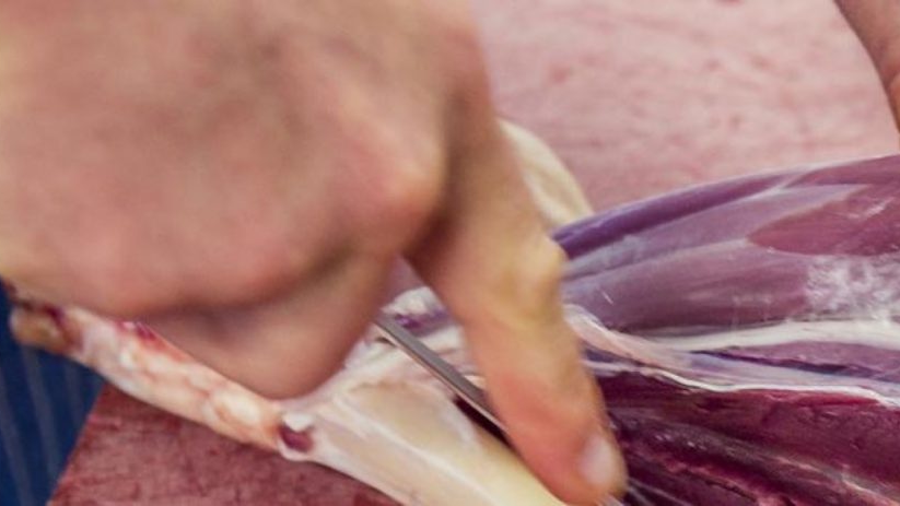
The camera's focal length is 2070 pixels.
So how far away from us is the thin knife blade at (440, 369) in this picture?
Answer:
38.3 cm
